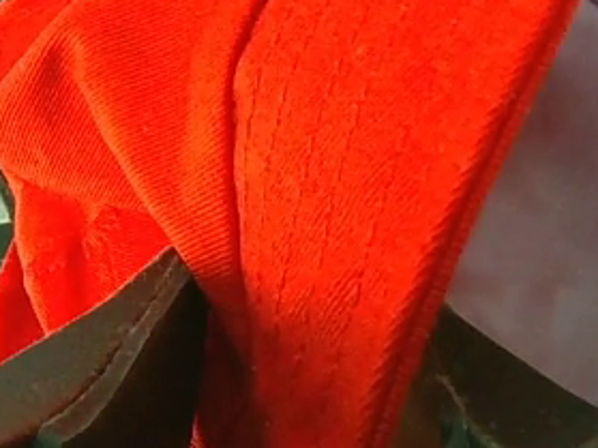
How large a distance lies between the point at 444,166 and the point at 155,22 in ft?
0.202

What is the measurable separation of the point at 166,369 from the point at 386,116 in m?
0.043

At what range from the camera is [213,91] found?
12.5 cm

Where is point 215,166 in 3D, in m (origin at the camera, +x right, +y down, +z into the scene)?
(-0.012, -0.009, 0.121)

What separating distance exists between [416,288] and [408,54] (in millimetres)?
31

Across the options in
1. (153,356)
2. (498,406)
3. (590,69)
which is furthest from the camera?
(590,69)

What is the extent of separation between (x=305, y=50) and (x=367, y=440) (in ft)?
0.173

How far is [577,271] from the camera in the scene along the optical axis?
15.0cm

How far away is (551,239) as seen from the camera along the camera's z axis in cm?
15.1

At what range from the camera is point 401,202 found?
0.100 m

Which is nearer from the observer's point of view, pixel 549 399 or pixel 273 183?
pixel 549 399

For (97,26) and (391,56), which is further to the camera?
(97,26)

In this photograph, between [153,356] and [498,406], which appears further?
[153,356]

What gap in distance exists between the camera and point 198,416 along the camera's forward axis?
12.7 centimetres

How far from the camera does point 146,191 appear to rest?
129 millimetres

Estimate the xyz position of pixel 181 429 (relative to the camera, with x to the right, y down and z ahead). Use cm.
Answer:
(-1.6, 2.9, 12.1)

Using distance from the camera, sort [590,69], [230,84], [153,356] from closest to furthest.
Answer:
[153,356] → [230,84] → [590,69]

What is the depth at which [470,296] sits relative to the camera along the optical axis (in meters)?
0.155

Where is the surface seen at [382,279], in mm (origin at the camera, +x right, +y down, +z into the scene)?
(10, 7, 100)

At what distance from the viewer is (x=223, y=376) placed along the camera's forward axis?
120mm

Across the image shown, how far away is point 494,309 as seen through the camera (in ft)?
0.504

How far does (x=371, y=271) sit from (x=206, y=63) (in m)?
0.047
